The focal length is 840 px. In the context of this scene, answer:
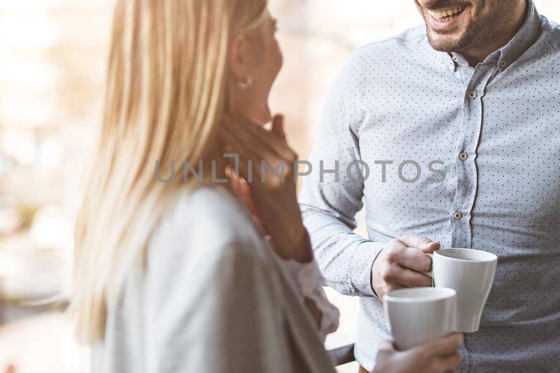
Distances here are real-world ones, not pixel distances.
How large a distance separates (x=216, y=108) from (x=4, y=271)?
4373 millimetres

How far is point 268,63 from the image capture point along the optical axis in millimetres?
786

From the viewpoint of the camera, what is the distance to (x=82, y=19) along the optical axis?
182 inches

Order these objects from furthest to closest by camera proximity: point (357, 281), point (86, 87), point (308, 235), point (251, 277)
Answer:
1. point (86, 87)
2. point (357, 281)
3. point (308, 235)
4. point (251, 277)

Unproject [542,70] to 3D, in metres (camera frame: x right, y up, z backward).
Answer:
(0.38, 0.17, -1.20)

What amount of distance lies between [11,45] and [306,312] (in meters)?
4.23

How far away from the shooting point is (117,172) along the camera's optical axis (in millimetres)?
725

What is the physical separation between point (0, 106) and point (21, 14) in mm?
518

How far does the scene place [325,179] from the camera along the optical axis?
136 centimetres

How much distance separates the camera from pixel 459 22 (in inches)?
46.5

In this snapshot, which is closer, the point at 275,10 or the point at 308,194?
the point at 308,194

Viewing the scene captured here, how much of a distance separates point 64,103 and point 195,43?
3936mm

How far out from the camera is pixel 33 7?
457cm

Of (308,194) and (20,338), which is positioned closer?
(308,194)

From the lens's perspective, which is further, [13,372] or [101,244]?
[13,372]

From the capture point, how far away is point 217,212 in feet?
2.22

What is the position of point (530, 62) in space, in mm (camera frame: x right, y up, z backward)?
(365, 180, -1211)

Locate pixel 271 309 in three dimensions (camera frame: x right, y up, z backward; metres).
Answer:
(-0.01, -0.10, -0.68)

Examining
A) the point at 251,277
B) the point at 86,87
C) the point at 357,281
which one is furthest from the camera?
the point at 86,87

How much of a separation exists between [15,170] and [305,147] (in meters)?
1.63

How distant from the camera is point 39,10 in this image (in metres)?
4.56

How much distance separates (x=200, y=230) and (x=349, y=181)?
27.3 inches

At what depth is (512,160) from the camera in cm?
118
